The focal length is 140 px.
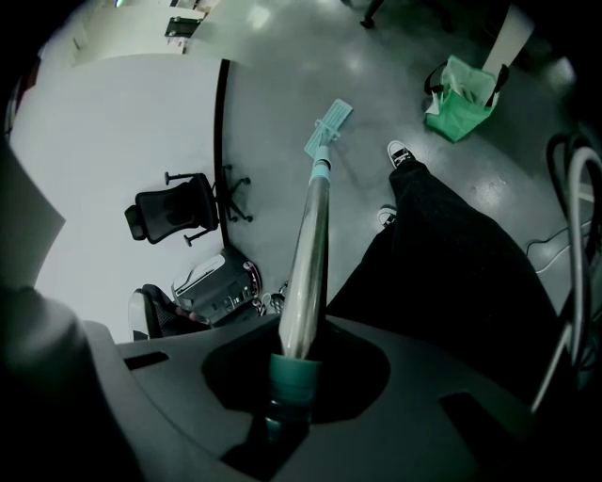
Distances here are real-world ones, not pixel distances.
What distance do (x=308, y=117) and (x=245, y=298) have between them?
2115 mm

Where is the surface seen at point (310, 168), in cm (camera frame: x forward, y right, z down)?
(83.3, 6.4, -46.4)

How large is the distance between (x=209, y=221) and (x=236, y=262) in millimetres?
861

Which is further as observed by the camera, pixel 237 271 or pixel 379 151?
pixel 237 271

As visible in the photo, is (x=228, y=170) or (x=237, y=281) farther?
(x=237, y=281)

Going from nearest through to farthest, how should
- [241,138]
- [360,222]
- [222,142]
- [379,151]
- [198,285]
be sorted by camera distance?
1. [379,151]
2. [360,222]
3. [241,138]
4. [222,142]
5. [198,285]

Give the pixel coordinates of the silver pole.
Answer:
[308,253]

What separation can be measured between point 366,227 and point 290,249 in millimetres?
696

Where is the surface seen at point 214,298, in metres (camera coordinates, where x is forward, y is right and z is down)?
(1.483, -1.021, 0.667)

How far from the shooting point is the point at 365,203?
0.713 meters

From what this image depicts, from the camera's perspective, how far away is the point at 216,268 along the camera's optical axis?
5.624 feet

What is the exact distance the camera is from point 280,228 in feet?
4.017

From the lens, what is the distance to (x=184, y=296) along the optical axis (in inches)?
52.55

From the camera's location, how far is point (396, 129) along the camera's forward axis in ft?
1.551

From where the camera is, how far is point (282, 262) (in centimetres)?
140.6

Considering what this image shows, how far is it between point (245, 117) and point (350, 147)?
103.0 centimetres

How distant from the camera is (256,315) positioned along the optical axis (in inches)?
91.95

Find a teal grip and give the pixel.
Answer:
[293, 379]

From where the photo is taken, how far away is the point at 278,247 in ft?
4.423
